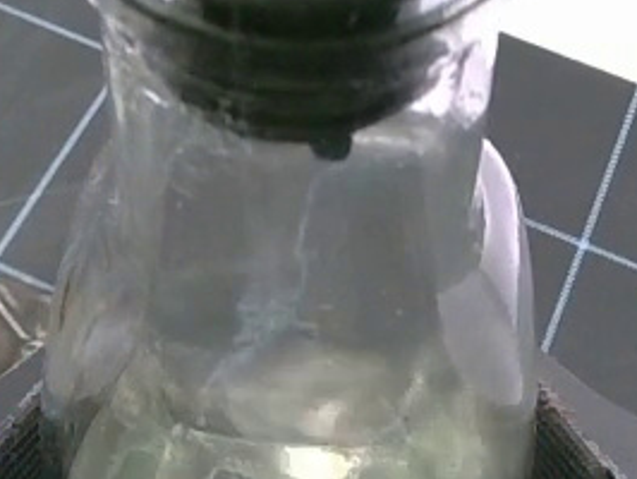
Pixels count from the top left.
In terms of distance to the camera, which is greater: point [274, 377] or point [223, 130]? point [274, 377]
How far away does point [408, 209] sit from the point where this was shot in cm? 7.6
What's the distance to point [413, 389] from the camera position in cm? 8.9
From the camera, how far is point [171, 422] in cm? 9.0
Point [298, 358] — depth in cm? 8.5
